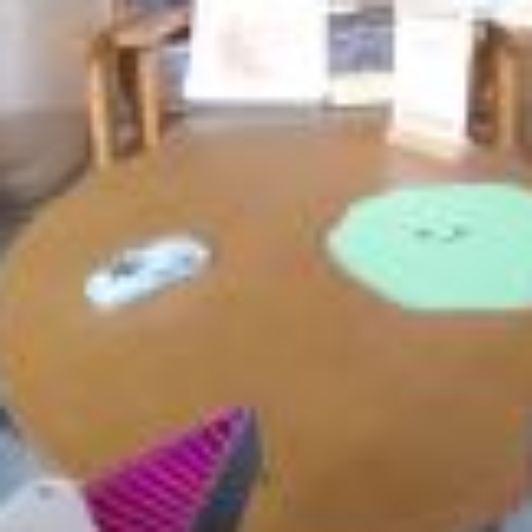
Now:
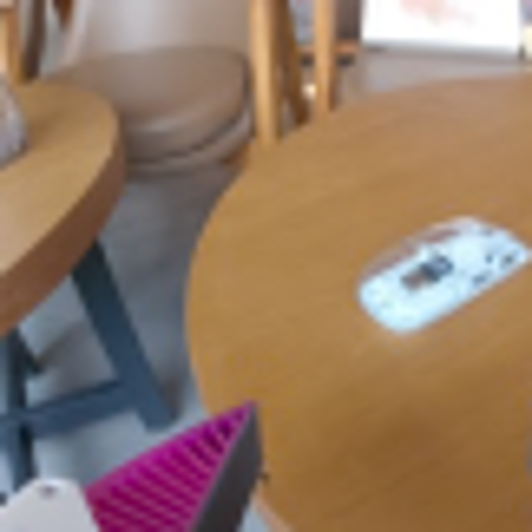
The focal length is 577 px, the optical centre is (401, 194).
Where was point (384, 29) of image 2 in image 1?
[206, 89]
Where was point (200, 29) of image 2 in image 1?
[59, 94]
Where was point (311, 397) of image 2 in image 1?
[41, 347]
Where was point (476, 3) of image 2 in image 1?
[287, 61]
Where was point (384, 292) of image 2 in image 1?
[98, 283]
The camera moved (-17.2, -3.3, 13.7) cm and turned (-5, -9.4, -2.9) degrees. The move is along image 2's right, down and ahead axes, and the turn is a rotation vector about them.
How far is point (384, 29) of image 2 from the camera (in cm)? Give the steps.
In image 1: (206, 89)
Lens distortion: too large to triangulate
Estimated depth ~ 103.9 cm
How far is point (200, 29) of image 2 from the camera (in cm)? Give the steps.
In image 1: (59, 94)
Lens distortion: too large to triangulate
Estimated depth ~ 113.9 cm
